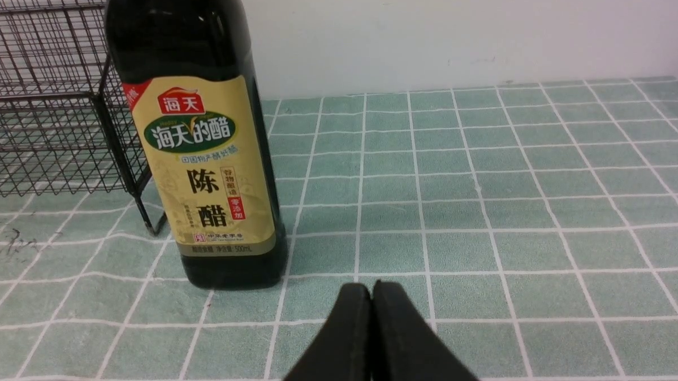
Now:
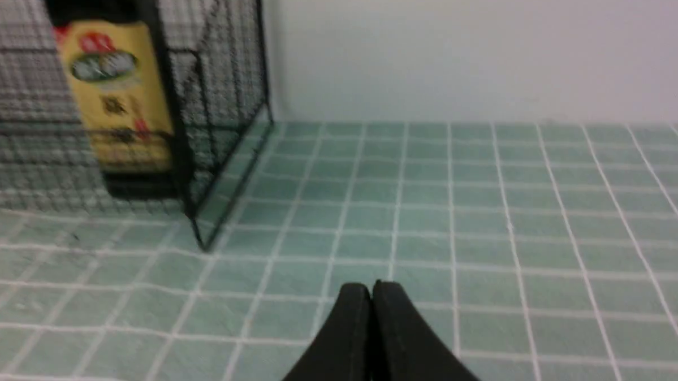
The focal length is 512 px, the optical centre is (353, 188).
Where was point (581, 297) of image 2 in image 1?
[555, 253]
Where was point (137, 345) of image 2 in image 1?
[84, 338]
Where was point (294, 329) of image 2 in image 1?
[258, 310]
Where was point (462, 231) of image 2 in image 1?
[430, 197]
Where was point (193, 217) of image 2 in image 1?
[139, 199]
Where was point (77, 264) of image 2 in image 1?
[18, 259]
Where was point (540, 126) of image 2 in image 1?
[499, 90]
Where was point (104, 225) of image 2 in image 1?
[46, 217]
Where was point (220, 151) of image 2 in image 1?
hidden
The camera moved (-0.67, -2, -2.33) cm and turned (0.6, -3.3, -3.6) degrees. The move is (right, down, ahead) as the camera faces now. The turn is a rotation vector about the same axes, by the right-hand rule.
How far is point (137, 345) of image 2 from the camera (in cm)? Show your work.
In image 1: (84, 338)
Lens distortion: small
With the camera's turn undone = (84, 338) rotated by (-0.6, 3.3, 3.6) degrees = (111, 324)
Parallax in x = 111 - 137 = -26 px
Pixels from centre = 111 - 353 = -242 px
Depth = (focal length × move right - pixels from centre × move ahead) / parallax = (512 × (-0.67) - (-242) × (-2.33)) / (-26) = (-343.04 - 563.86) / (-26) = -906.9 / (-26) = 34.9 cm
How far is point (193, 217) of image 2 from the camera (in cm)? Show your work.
In image 1: (139, 199)
Lens distortion: small
With the camera's turn undone = (139, 199) rotated by (-0.6, 3.3, 3.6) degrees = (172, 192)
Parallax in y = 192 - 217 = -25 px
Pixels from centre = 192 - 188 = 4 px
Depth = (focal length × move down - pixels from centre × move ahead) / parallax = (512 × (-2) - 4 × (-2.33)) / (-25) = (-1024 - (-9.32)) / (-25) = -1014.68 / (-25) = 40.6 cm
